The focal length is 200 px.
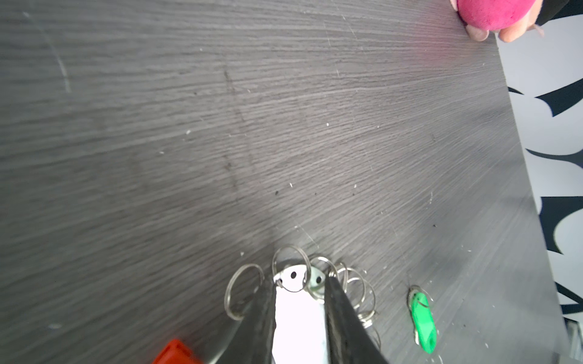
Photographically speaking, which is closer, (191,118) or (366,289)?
(191,118)

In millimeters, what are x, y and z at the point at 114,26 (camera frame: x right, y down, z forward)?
(-80, -60, 89)

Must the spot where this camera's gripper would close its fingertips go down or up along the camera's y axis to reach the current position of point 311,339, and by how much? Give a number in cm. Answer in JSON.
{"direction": "down", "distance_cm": 3.5}

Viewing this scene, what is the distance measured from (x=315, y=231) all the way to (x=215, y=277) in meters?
0.061

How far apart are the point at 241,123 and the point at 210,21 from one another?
0.176 feet

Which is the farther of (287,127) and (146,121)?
(287,127)

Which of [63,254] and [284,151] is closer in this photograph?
[63,254]

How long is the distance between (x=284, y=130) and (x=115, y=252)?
95mm

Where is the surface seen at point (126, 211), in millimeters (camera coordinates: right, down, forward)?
(-72, 14, 84)

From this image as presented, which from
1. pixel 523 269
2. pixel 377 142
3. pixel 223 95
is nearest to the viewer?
pixel 223 95

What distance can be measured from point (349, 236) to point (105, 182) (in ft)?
0.442

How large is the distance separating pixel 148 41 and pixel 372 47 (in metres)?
0.166

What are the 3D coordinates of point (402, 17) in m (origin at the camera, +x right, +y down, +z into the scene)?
(0.106, -0.151, 0.209)

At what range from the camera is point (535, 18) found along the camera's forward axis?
0.974 ft

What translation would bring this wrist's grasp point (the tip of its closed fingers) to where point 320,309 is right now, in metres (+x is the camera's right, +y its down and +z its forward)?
(0.013, 0.023, 0.025)

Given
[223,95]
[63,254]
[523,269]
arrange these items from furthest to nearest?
[523,269] > [223,95] > [63,254]

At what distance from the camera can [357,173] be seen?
0.154 meters

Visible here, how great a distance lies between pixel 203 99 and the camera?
0.341 ft

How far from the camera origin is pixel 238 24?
0.118 meters

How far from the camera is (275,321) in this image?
3.80 inches

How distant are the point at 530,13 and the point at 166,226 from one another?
1.591 ft

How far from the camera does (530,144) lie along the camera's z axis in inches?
16.19

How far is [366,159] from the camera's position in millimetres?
160

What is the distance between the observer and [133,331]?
3.20 inches

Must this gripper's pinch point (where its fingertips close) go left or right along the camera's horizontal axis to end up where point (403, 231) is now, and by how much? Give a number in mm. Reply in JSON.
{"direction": "right", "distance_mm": 90}

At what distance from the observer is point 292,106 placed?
0.131m

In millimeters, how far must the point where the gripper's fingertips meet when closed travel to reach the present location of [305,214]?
43
